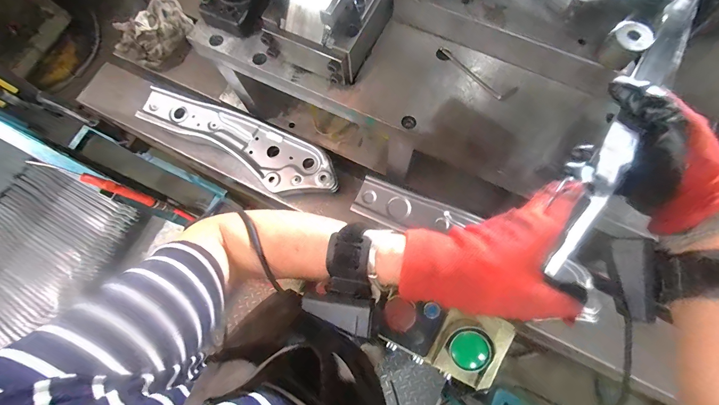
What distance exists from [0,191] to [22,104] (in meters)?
0.576

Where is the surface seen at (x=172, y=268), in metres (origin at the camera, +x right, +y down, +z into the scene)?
(-0.154, 0.054, 0.265)

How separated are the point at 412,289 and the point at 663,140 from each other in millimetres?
239

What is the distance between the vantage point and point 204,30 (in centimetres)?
48.5

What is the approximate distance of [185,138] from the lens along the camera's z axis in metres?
0.657

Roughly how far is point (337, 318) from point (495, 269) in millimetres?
132

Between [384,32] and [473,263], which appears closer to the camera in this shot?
[473,263]

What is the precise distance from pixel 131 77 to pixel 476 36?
74.4cm

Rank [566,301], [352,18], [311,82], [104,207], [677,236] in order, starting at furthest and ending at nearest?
1. [104,207]
2. [311,82]
3. [352,18]
4. [677,236]
5. [566,301]

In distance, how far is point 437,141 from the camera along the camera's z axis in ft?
1.445

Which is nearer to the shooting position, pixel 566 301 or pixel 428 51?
pixel 566 301

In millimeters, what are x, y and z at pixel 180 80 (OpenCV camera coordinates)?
(-424, -288, 764)

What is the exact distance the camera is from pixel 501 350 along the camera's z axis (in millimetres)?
589

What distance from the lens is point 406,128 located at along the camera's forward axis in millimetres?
443

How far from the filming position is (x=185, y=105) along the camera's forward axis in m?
0.671

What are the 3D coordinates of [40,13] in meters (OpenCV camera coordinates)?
(-1.908, -1.133, 1.931)

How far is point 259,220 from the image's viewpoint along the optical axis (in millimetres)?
313

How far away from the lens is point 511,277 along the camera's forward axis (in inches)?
8.76

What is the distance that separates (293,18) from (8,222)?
1.306 metres

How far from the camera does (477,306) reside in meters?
0.233

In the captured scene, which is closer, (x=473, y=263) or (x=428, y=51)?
(x=473, y=263)

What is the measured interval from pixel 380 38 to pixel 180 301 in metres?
0.426

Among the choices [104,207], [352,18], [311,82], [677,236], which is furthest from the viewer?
[104,207]
